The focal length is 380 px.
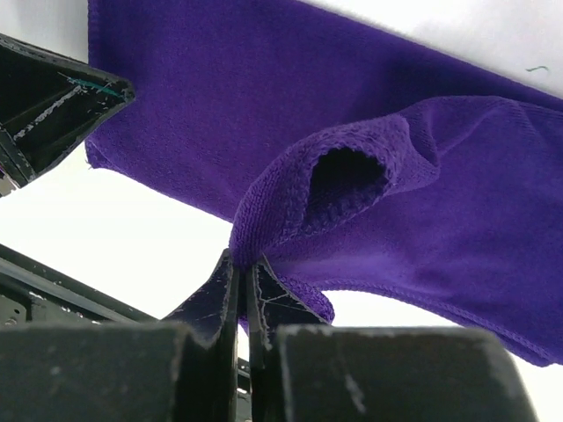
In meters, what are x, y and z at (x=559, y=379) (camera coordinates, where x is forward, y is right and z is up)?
(0.311, 0.213, -0.130)

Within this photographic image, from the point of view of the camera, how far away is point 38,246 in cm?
32.3

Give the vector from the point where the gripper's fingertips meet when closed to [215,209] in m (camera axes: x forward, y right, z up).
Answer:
(0.122, -0.033, 0.018)

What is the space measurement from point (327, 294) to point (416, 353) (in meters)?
0.273

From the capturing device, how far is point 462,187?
9.44 inches

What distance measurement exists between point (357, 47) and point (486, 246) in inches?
6.00

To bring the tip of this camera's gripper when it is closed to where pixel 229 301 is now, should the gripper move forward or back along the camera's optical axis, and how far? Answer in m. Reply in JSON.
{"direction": "back", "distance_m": 0.058}

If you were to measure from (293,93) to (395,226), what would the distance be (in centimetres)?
10.9

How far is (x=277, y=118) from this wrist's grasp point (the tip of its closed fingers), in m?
0.111

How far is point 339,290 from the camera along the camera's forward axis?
0.297m

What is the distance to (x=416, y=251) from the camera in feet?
0.865

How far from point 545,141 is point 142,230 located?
27.1cm

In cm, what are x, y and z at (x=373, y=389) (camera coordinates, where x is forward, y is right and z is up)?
(3.1, 0.7, -1.5)

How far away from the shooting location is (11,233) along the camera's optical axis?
1.047 feet

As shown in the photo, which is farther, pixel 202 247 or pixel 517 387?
pixel 202 247

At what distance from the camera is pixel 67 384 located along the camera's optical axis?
0.030m

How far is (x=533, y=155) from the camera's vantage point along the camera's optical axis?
0.736ft

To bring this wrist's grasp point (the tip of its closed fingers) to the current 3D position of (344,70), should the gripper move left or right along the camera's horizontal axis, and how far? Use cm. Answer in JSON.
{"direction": "right", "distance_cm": 4.9}

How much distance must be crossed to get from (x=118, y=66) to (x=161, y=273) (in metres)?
0.170

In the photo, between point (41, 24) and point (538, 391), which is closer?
point (41, 24)

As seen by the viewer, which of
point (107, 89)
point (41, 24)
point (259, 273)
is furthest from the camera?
point (41, 24)

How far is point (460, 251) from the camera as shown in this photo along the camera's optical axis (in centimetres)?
26.1

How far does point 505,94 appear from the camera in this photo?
0.211 metres

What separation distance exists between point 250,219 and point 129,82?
135mm

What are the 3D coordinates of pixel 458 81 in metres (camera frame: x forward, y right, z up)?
(0.210, 0.093, 0.069)

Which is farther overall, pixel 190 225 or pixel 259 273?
pixel 190 225

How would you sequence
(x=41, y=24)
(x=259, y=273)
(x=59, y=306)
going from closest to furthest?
(x=259, y=273)
(x=41, y=24)
(x=59, y=306)
